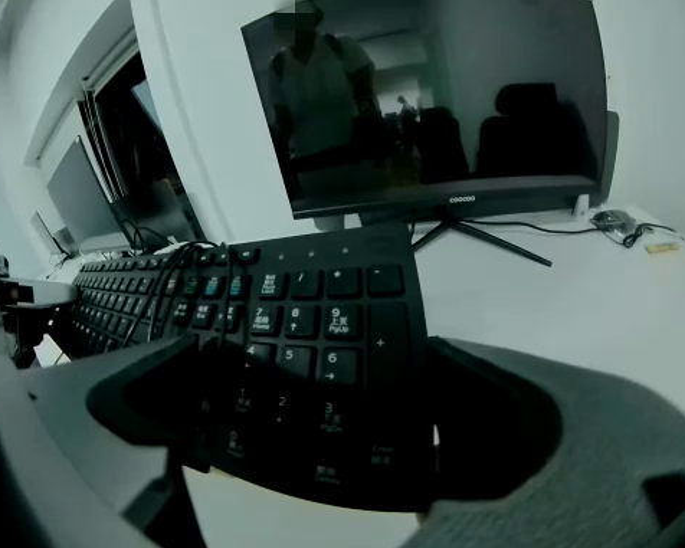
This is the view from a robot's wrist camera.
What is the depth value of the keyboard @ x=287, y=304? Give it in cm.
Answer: 12 cm
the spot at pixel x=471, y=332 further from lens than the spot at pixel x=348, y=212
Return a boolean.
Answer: False
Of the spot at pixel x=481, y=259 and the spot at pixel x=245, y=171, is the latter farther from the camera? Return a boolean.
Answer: True
